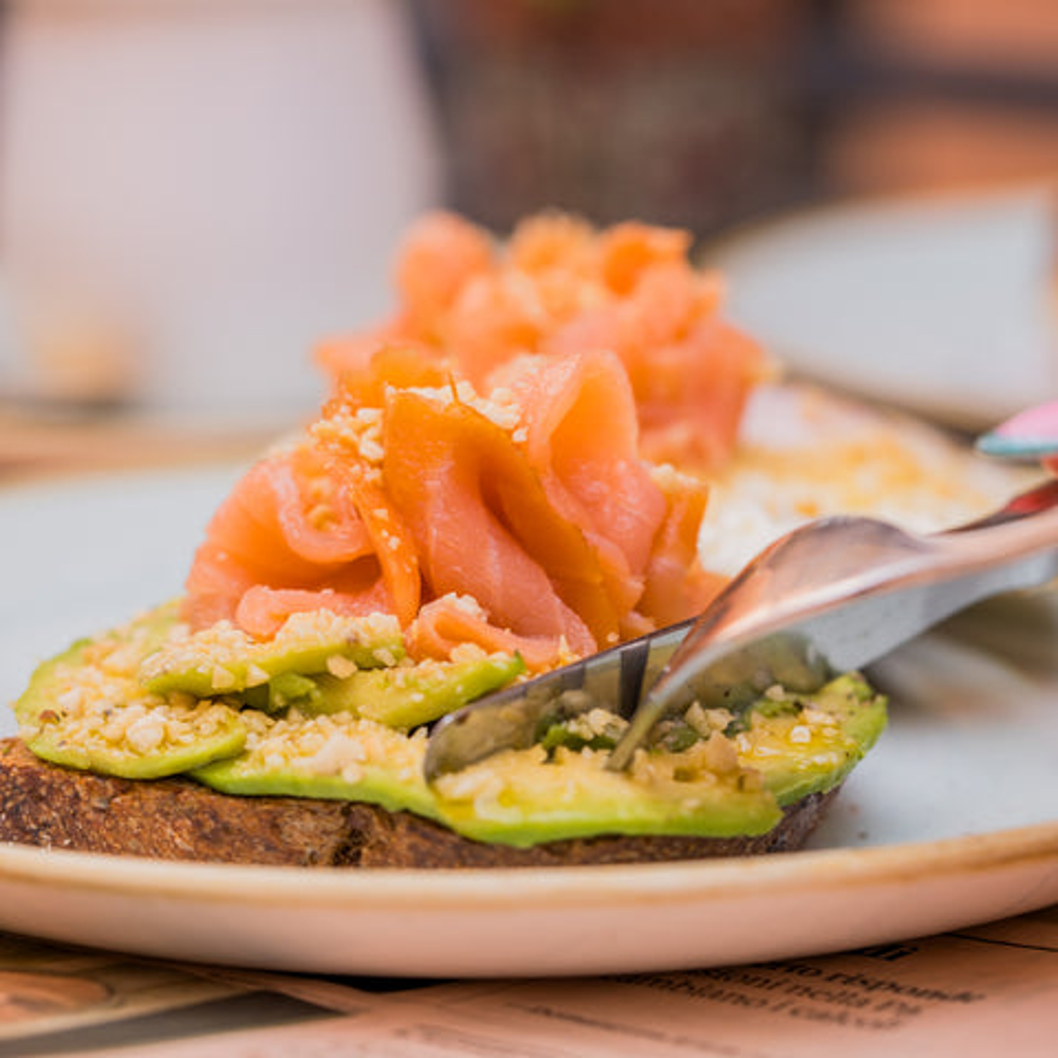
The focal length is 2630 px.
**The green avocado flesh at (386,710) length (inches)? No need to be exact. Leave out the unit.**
4

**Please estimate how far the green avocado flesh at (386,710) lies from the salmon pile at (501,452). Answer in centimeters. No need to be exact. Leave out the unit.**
4

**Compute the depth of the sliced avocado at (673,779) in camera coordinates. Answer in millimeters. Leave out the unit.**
344

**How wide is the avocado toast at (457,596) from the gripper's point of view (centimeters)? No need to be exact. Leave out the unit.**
8

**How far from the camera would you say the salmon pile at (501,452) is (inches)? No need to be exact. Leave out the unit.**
15

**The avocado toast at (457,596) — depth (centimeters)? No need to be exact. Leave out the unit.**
37

